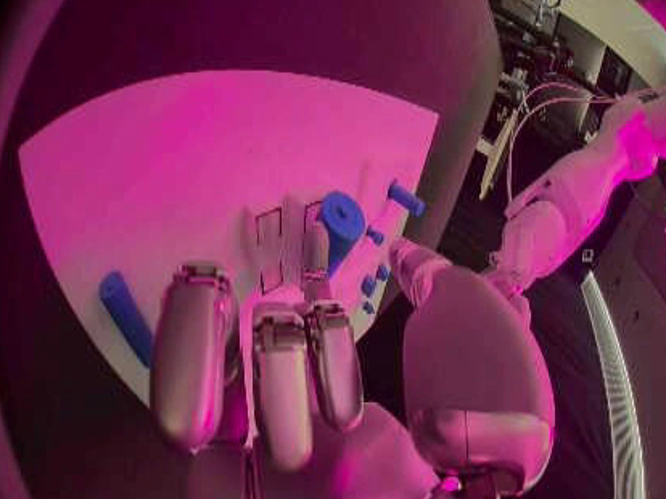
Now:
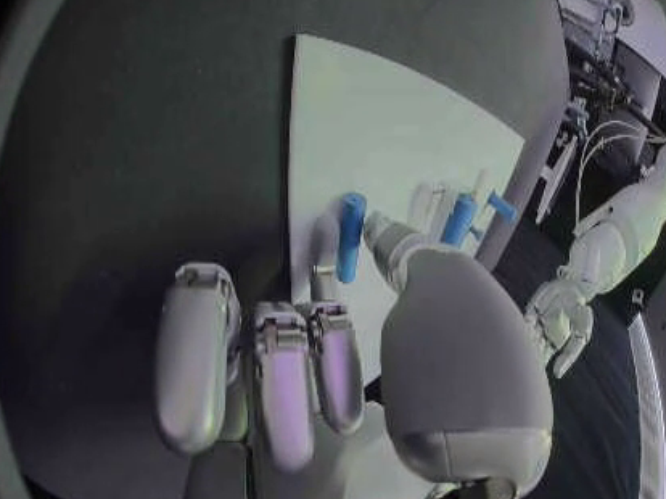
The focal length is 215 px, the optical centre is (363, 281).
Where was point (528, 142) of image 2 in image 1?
[447, 116]
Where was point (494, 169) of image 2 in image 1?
[393, 155]
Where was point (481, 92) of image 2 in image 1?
[337, 60]
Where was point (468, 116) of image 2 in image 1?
[317, 97]
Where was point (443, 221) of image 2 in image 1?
[299, 242]
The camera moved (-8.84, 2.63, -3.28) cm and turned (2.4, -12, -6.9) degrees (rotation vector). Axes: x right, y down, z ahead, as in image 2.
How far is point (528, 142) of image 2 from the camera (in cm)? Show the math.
Same point in image 1: (447, 116)
Lens distortion: too large to triangulate
Estimated depth: about 30.7 cm
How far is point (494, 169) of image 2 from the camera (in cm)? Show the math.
Same point in image 1: (393, 155)
Lens distortion: too large to triangulate
Estimated depth: about 25.3 cm
